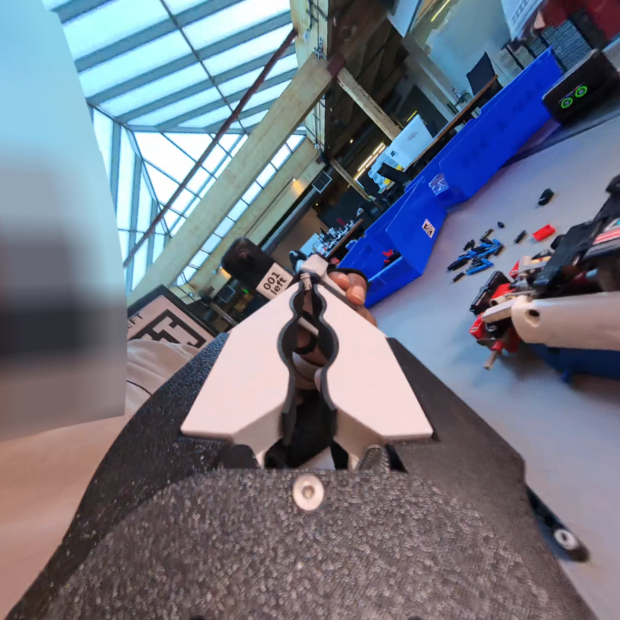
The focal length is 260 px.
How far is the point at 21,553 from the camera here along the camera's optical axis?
0.148 meters

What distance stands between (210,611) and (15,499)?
225 mm

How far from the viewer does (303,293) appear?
125 millimetres

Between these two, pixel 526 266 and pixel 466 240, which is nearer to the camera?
pixel 526 266

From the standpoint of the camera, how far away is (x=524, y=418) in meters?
0.157

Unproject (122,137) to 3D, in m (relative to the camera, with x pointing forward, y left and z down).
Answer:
(4.730, 3.415, -3.139)

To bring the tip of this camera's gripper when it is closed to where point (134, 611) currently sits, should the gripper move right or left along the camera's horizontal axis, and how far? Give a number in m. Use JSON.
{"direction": "left", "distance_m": 0.025}

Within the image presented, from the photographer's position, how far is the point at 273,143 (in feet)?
15.778

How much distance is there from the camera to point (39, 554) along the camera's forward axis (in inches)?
5.93

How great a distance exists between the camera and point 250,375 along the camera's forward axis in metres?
0.079

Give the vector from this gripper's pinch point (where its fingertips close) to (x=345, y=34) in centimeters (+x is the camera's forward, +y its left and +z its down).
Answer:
(421.8, -60.0, -462.2)

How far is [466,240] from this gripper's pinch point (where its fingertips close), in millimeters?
378

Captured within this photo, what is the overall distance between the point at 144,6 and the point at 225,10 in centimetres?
117.9

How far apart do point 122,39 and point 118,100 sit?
898mm

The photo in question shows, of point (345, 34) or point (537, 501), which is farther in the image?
point (345, 34)

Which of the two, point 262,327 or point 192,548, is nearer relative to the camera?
point 192,548

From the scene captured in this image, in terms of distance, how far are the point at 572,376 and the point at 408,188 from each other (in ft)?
2.321

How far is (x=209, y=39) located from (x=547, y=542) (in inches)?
246.94

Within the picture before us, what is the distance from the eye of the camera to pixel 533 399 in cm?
16.0

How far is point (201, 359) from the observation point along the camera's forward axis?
0.085m

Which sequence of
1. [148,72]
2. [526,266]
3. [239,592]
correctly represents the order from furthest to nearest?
[148,72] → [526,266] → [239,592]

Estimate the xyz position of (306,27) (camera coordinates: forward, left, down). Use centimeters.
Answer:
(415.7, 5.4, -450.7)

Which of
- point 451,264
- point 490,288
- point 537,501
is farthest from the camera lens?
point 451,264

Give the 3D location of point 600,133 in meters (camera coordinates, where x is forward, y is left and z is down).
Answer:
(0.329, -0.368, -0.223)

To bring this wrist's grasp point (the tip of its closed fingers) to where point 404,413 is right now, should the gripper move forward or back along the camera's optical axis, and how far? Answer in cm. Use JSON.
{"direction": "back", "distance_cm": 8.4}

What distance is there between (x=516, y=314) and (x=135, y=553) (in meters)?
0.195

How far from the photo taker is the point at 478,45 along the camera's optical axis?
161.83 inches
